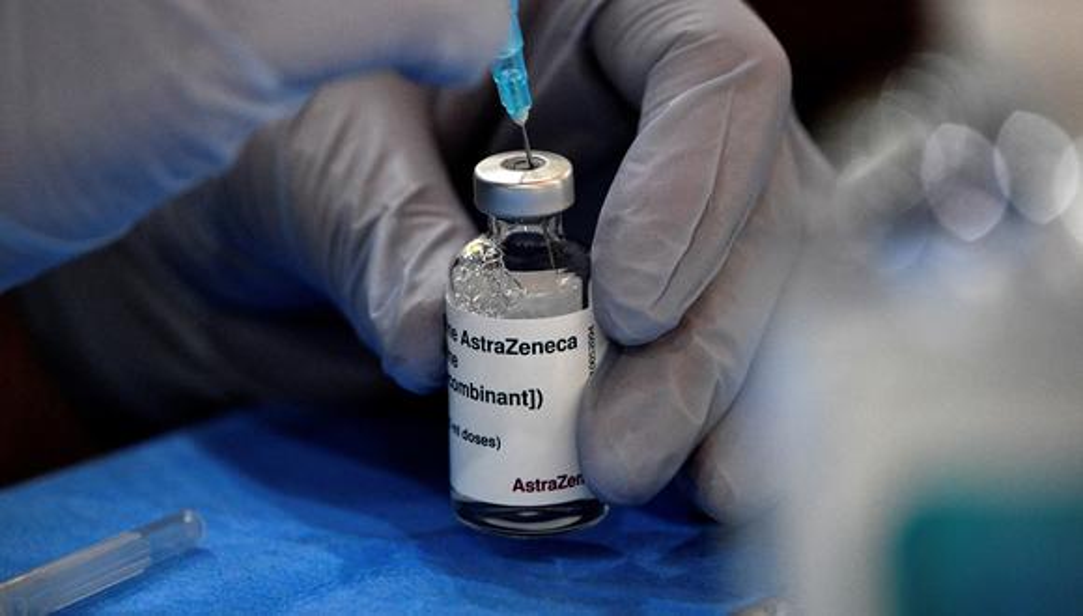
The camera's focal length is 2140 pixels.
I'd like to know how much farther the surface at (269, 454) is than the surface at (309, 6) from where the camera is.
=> 7.8 cm
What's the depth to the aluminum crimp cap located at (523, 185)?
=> 28.1 cm
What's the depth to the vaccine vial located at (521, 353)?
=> 28.7 cm
